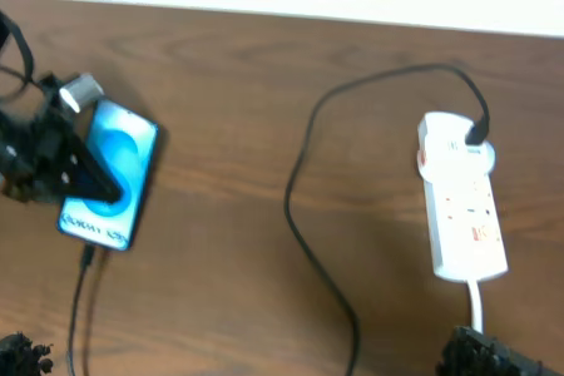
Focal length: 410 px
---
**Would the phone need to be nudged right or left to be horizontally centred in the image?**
right

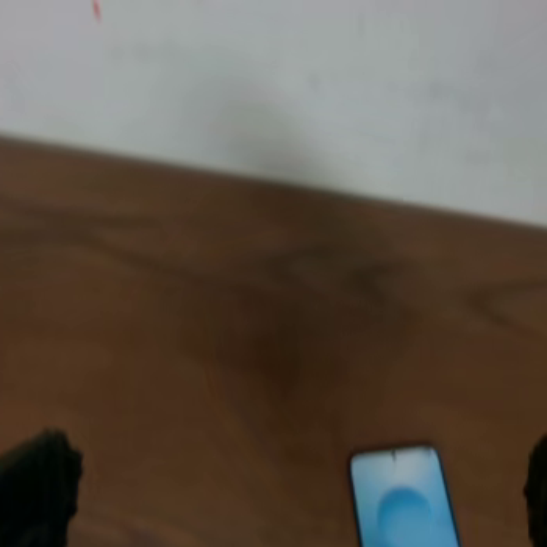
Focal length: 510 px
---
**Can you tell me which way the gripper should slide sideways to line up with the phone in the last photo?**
right

